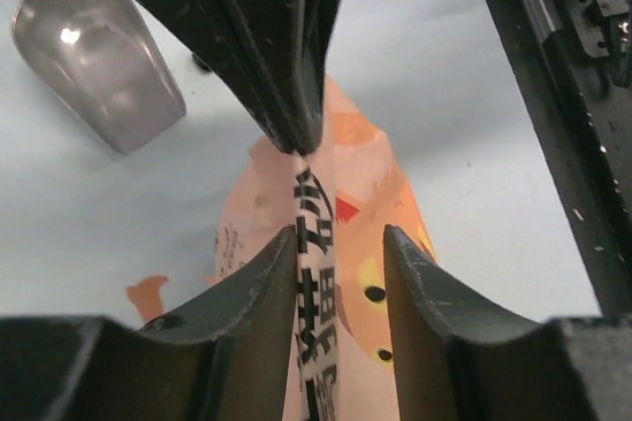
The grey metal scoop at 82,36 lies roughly 29 cm from the fingertips.
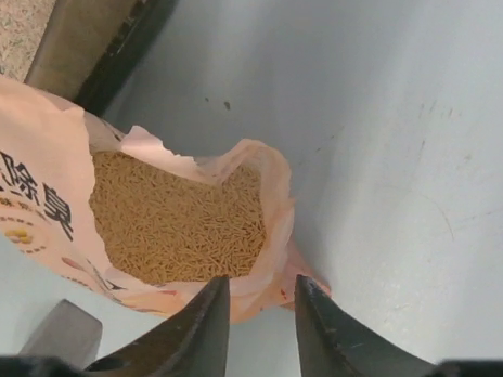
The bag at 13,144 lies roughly 12 cm from the fingertips.
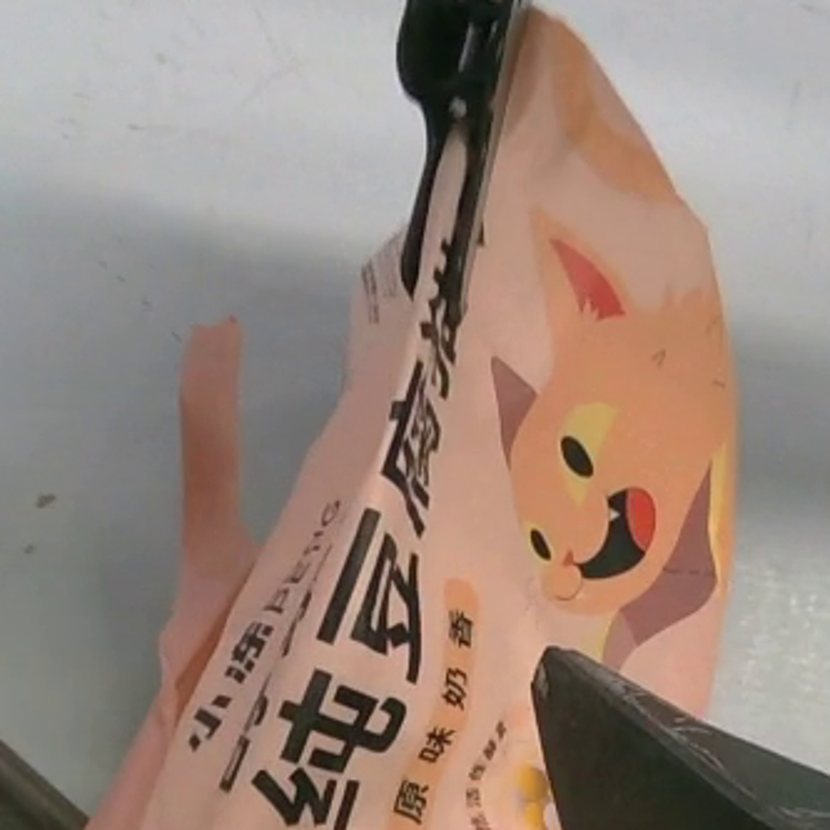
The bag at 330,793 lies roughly 5 cm from the fingertips.
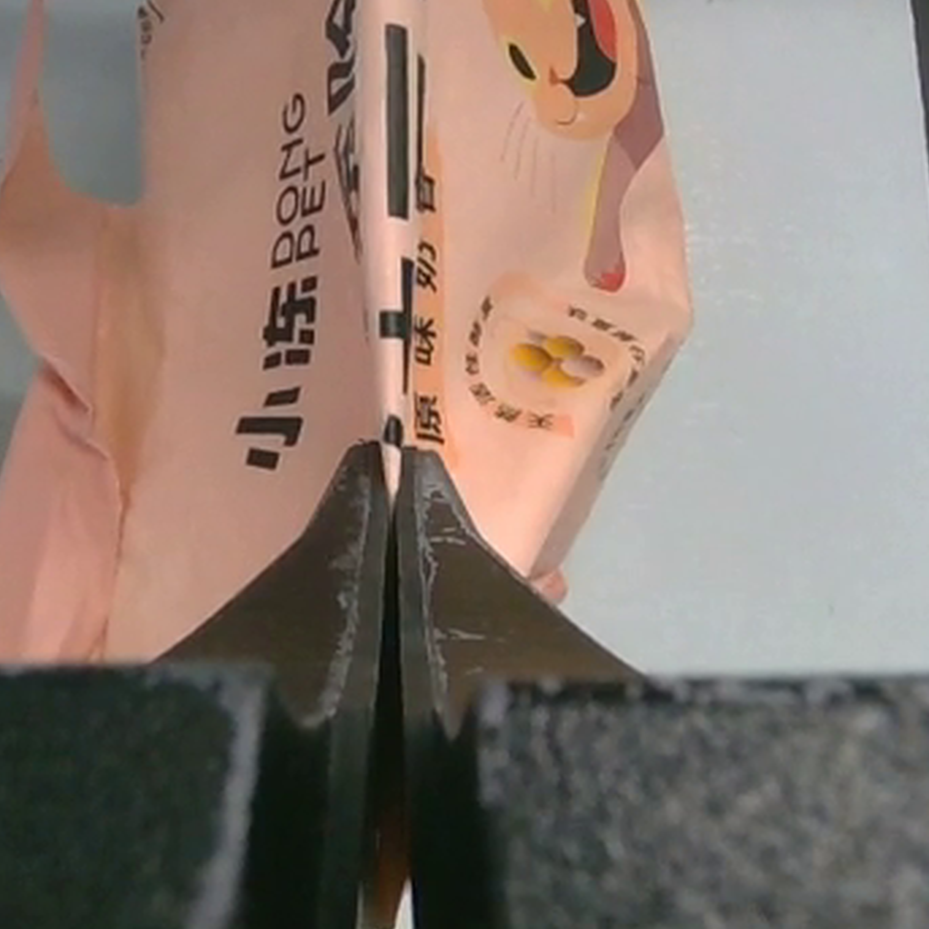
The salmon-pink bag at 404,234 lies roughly 3 cm from the fingertips.
